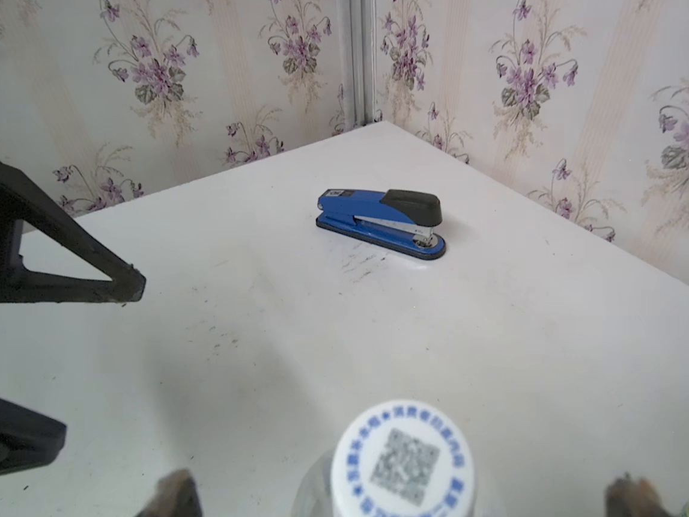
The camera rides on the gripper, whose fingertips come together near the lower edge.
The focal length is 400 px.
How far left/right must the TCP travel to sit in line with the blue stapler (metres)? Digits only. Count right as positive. -0.006
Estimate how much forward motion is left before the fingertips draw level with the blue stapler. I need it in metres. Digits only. 0.351
